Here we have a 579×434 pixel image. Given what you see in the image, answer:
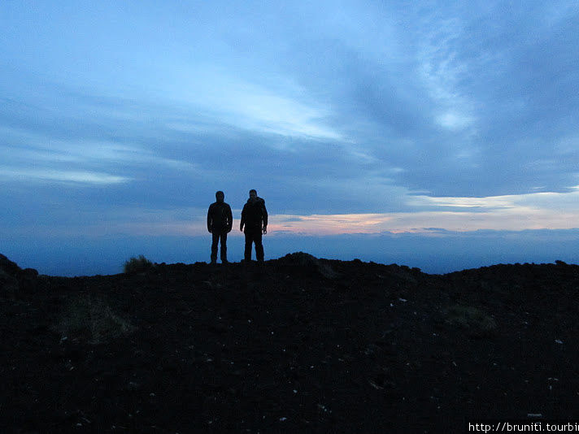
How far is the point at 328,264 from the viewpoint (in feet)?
42.9

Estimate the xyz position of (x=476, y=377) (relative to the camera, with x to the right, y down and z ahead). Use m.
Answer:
(3.48, 3.00, 8.02)

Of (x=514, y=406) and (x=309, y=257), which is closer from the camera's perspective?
(x=514, y=406)

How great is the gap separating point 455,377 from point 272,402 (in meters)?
3.61

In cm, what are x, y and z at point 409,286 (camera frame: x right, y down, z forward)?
(327, 191, 1172)

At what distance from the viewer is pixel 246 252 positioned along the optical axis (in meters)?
15.0

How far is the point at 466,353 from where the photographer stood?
883 cm

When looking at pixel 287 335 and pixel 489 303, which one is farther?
pixel 489 303

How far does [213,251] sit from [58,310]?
6615 mm

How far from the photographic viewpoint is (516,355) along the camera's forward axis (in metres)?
9.11

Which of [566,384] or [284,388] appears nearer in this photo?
[284,388]

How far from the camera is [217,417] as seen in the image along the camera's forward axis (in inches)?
241

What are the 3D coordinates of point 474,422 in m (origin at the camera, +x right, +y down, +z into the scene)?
(2.87, 3.19, 6.67)

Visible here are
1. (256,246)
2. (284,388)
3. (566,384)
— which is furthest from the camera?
(256,246)

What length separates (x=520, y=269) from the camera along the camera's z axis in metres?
15.8

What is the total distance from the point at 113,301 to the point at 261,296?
3370mm

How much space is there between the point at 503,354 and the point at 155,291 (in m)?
7.93

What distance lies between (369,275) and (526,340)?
4067mm

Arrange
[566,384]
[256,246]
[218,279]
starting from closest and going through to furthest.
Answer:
1. [566,384]
2. [218,279]
3. [256,246]

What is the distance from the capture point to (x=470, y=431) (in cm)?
641

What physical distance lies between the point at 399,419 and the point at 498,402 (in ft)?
6.58

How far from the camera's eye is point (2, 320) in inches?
337

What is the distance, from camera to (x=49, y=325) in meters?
8.35
